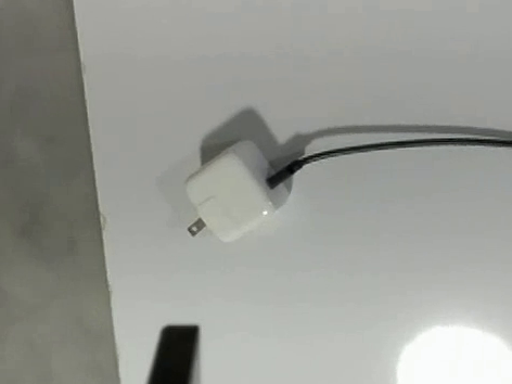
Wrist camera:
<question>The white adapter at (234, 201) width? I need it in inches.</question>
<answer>Roughly 1.8 in.</answer>
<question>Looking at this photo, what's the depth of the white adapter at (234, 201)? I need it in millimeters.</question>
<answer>456 mm or so.</answer>
